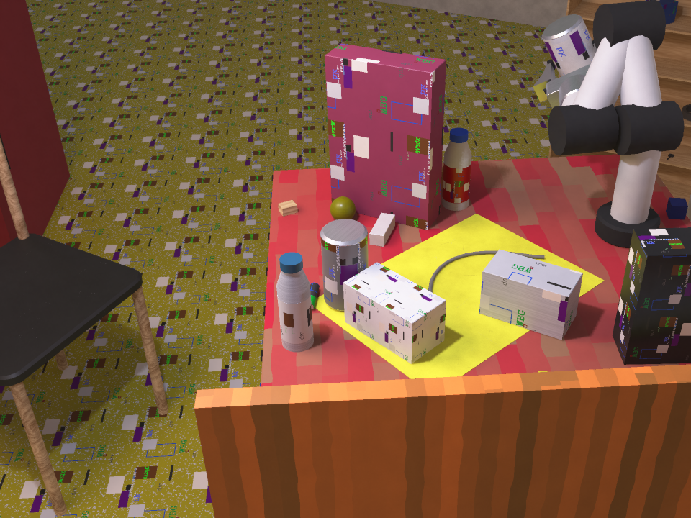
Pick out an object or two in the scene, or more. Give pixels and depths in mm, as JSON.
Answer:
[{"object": "bottle", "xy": [457, 171], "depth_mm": 1378}, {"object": "box", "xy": [394, 311], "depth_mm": 1089}]

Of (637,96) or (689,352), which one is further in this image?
(637,96)

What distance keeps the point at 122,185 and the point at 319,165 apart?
79.5 centimetres

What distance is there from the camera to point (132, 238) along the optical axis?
9.837 feet

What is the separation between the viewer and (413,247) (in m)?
1.336

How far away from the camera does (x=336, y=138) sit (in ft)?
4.463

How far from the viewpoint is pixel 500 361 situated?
3.643 ft

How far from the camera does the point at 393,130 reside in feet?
4.269

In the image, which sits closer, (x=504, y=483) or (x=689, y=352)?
(x=504, y=483)

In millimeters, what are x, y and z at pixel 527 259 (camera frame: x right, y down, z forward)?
(256, 1, 1168)

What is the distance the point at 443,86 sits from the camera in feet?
4.184

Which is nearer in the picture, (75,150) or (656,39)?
(656,39)

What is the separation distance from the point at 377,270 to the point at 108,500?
4.009 feet

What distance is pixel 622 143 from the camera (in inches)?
48.58

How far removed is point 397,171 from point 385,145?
47 millimetres

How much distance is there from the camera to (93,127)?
147.79 inches

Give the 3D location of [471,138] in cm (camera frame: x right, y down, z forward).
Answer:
(53.6, -51.4, 355.4)

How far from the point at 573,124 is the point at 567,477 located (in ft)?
2.166
